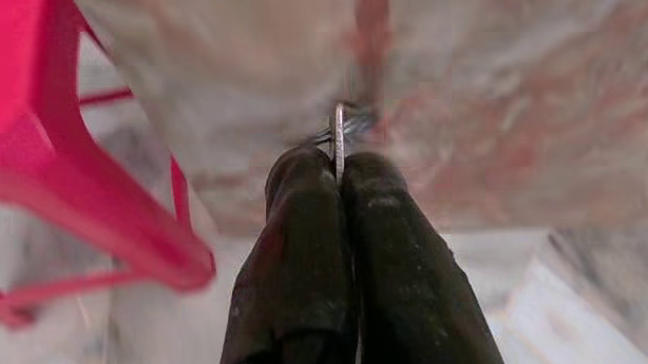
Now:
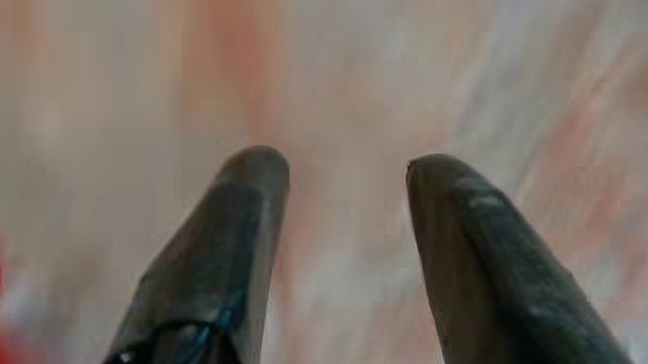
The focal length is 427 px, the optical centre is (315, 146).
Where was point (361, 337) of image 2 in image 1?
[461, 139]
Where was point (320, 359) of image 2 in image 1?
[408, 164]
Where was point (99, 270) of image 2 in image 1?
out of view
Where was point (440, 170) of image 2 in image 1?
on the gripper
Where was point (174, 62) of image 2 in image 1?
out of view
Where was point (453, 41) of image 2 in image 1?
out of view
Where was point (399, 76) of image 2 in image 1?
out of view
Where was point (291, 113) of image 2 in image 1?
out of view
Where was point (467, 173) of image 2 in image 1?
on the gripper
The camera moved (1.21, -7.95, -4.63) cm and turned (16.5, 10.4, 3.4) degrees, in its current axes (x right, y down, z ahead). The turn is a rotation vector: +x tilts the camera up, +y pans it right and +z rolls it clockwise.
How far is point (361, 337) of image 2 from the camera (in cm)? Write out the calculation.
In image 1: (461, 139)
Lens distortion: small
With the camera's turn undone = (461, 139) rotated by (-16.5, -10.4, -3.4) degrees = (385, 256)
Disparity in y = 256 - 337 = -81 px
Pixels from centre = 256 - 146 = 110 px
Depth = (focal length * move down - pixels from centre * move ahead) / disparity = (427 * (-7.95) - 110 * (-4.63)) / (-81) = (-3394.65 - (-509.3)) / (-81) = -2885.35 / (-81) = 35.6 cm
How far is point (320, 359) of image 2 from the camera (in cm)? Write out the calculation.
In image 1: (408, 164)
Lens distortion: small
With the camera's turn undone = (408, 164) rotated by (-16.5, -10.4, -3.4) degrees = (336, 287)
Disparity in y = 287 - 359 = -72 px
Pixels from centre = 287 - 146 = 141 px
Depth = (focal length * move down - pixels from centre * move ahead) / disparity = (427 * (-7.95) - 141 * (-4.63)) / (-72) = (-3394.65 - (-652.83)) / (-72) = -2741.82 / (-72) = 38.1 cm
